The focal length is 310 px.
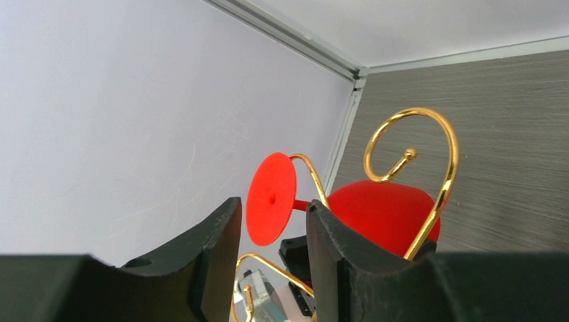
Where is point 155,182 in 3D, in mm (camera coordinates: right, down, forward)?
(-252, 42, 600)

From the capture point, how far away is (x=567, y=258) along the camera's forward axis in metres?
0.034

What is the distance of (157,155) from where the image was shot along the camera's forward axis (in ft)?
1.952

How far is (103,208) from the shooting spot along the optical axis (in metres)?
0.562

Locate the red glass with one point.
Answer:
[379,209]

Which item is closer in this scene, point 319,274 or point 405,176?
point 319,274

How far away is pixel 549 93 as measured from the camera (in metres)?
0.406

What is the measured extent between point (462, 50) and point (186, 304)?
0.604 m

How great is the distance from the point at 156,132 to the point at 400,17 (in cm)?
47.1

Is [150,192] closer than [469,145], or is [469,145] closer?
[469,145]

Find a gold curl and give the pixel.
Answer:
(454, 155)

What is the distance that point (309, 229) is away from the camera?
0.127 metres

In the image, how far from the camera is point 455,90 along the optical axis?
1.702ft

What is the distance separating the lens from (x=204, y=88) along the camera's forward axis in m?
0.620

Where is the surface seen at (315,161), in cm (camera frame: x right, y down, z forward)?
(7.6, 0.2, 78.0)

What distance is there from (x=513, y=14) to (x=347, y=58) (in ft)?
1.147

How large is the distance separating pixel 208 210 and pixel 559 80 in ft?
2.009

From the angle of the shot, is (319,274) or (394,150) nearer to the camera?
(319,274)

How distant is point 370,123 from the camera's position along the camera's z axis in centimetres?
65.7
